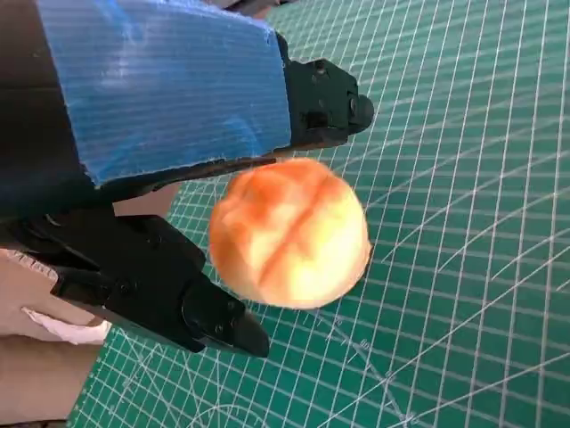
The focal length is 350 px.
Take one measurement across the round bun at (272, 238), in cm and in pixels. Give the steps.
Actual size ≈ 7.2 cm
Opposite edges: (210, 250), (365, 221)
Size in pixels = sqrt((365 - 210)^2 + (250 - 221)^2) = 158 px
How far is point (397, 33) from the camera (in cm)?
23.1
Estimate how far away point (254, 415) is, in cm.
15.9
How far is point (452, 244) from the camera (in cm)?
15.0
